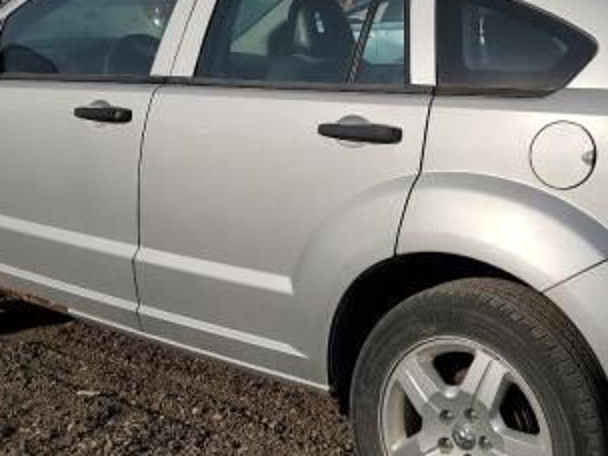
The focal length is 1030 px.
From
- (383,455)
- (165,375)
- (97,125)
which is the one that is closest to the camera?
(383,455)

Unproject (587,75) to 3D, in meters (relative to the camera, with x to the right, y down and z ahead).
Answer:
(0.71, -0.38, 2.51)

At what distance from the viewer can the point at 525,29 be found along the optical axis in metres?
2.67

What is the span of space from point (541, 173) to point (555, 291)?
0.95ft

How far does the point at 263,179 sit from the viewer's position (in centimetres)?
304

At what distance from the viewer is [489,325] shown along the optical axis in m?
2.55

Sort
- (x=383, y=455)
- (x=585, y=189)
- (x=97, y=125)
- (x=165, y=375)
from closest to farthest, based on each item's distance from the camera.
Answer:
(x=585, y=189) < (x=383, y=455) < (x=97, y=125) < (x=165, y=375)

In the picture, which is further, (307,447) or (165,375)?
(165,375)

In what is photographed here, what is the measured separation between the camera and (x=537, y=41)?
264 centimetres

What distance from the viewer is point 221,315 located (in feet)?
10.7

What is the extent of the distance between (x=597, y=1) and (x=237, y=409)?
2.05 meters

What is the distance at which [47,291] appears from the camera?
3906 mm

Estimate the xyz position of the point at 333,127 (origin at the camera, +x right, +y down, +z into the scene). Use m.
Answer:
(0.08, -0.28, 2.87)

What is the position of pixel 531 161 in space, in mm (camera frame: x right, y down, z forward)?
(560, -165, 2499)

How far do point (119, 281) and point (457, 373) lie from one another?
131cm

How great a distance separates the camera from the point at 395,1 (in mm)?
2930

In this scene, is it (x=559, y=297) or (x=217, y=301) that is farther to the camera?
(x=217, y=301)

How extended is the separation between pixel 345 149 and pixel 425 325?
0.54 m

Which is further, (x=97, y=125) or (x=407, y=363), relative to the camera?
(x=97, y=125)

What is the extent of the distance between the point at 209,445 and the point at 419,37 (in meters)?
1.59

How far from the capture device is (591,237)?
7.83 feet

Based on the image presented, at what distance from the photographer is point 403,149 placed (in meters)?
2.74

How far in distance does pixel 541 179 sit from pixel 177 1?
1573 mm
